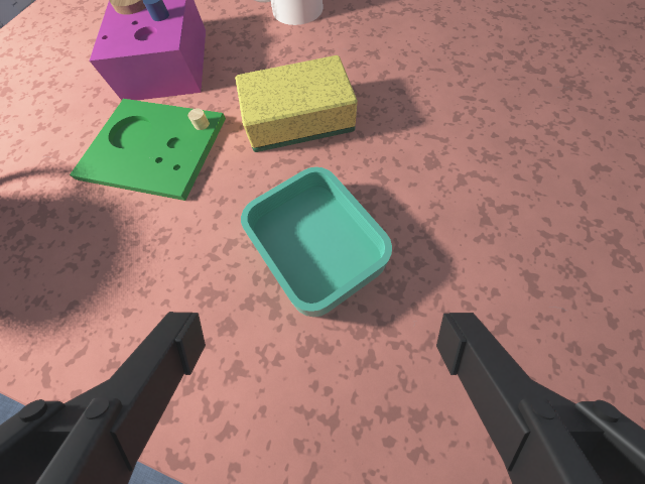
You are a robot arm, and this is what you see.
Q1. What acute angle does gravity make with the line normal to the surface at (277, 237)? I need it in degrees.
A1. 0°

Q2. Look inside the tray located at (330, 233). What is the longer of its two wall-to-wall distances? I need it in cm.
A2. 10 centimeters

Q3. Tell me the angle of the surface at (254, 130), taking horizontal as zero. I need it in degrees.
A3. 90°

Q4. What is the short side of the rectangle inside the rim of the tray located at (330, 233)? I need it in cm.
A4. 8 centimeters

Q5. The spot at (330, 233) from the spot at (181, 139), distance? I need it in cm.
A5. 19 centimeters

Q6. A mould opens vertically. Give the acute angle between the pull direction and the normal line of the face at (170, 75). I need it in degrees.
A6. 90°

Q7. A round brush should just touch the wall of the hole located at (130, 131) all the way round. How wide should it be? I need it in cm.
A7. 5 centimeters

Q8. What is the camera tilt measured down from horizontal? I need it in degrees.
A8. 67°

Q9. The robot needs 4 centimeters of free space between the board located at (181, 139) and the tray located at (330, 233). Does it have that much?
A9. yep

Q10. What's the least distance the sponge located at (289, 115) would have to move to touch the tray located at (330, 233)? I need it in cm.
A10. 5 centimeters

